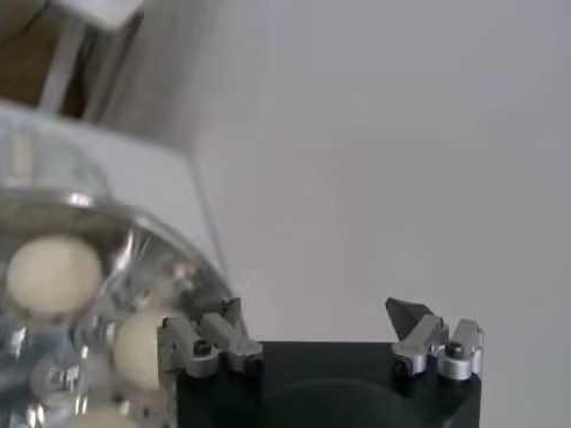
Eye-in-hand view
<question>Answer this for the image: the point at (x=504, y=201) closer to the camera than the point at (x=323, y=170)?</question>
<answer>Yes</answer>
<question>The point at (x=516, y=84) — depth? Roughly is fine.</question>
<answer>359 mm</answer>
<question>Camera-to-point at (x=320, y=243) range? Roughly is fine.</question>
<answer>559 mm</answer>
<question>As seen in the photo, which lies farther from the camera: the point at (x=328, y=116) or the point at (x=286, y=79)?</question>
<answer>The point at (x=286, y=79)</answer>
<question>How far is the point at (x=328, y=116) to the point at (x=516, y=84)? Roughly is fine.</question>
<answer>271 mm</answer>
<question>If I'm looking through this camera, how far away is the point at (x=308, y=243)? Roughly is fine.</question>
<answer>579 mm</answer>
